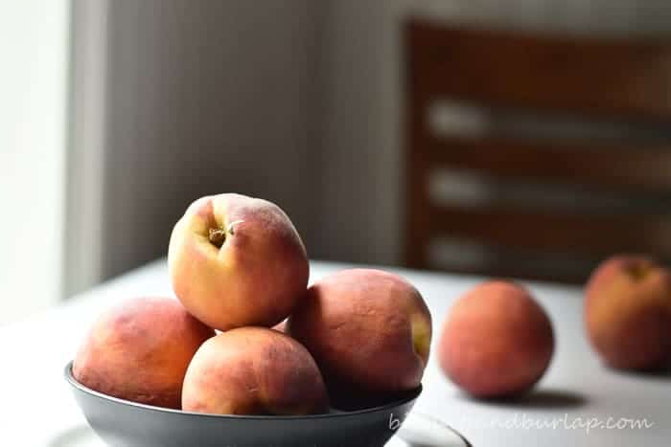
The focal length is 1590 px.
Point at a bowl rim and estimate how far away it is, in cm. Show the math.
Position in the image: (236, 417)
Opposite edges: (66, 380), (417, 397)
Span in the image = √((417 − 66)² + (397 − 380)²) = 351 px
Real span ≈ 18.7 cm
Distance from the camera = focal length × real span ÷ span in the image = 1590 × 18.7 ÷ 351 = 84.7 cm
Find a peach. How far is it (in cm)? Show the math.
Position in the image: (253, 375)
Opposite edges: (186, 373), (322, 379)
Span in the image = √((322 − 186)² + (379 − 373)²) = 136 px
Real span ≈ 6.8 cm
Distance from the camera = focal length × real span ÷ span in the image = 1590 × 6.8 ÷ 136 = 79.5 cm
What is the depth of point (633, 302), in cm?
118.4
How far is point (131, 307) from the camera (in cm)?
84.6
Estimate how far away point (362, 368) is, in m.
0.839
